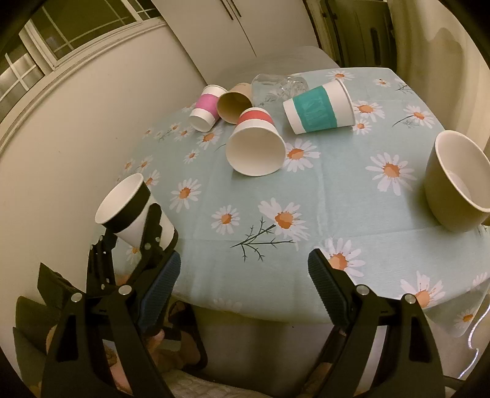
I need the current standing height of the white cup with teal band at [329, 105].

67 mm

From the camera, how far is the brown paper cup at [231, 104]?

320 mm

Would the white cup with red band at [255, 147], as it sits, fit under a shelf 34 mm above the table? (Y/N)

N

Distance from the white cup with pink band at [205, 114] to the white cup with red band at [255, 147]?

182 mm

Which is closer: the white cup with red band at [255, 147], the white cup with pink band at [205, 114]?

the white cup with red band

